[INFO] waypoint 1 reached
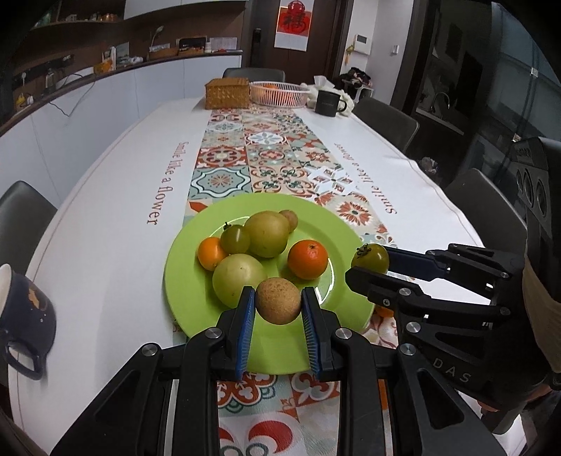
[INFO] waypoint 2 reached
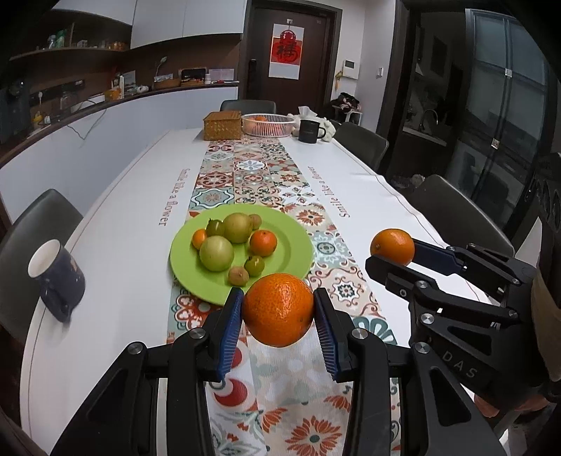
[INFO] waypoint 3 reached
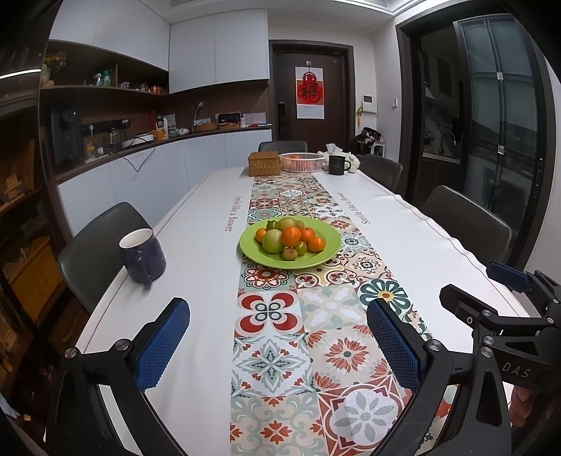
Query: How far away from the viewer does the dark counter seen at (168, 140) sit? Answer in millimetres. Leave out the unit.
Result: 1520
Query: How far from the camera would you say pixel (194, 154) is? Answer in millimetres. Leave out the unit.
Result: 1947
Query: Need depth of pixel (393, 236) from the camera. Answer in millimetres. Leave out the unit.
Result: 497
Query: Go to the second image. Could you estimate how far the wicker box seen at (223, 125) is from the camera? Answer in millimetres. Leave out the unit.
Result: 776
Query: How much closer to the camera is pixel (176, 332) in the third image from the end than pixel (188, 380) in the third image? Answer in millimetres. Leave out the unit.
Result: 40
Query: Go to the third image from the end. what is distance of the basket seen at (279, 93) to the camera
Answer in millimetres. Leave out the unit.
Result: 651
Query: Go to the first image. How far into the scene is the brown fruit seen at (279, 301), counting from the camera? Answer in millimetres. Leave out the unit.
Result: 102
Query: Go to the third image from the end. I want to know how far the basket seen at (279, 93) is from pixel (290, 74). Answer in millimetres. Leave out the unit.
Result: 1592
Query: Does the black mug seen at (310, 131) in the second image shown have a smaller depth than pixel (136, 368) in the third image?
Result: No.
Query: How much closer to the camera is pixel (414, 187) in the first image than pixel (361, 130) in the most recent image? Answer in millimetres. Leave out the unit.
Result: 1740
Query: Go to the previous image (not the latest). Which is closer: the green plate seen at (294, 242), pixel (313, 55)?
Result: green plate seen at (294, 242)
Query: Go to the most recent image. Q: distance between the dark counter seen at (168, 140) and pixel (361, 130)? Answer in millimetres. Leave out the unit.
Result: 2049
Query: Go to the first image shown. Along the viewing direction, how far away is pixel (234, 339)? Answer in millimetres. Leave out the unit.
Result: 74
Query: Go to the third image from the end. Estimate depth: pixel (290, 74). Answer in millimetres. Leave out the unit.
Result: 1744
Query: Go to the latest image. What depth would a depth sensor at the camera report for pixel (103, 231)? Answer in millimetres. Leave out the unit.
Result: 433
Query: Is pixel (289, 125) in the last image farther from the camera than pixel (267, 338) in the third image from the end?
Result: Yes.
